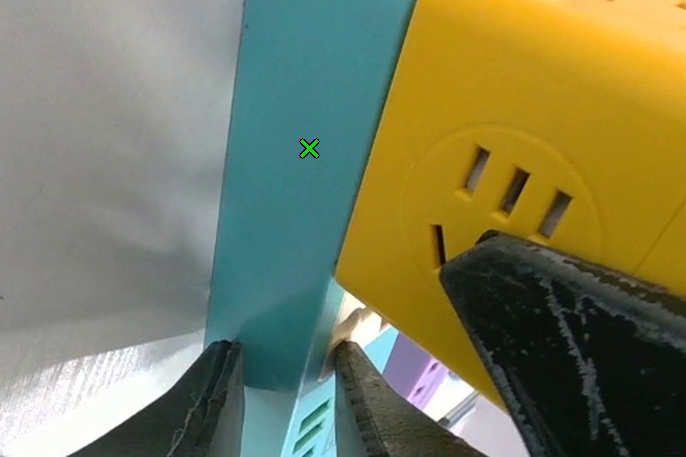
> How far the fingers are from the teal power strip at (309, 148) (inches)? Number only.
2.1
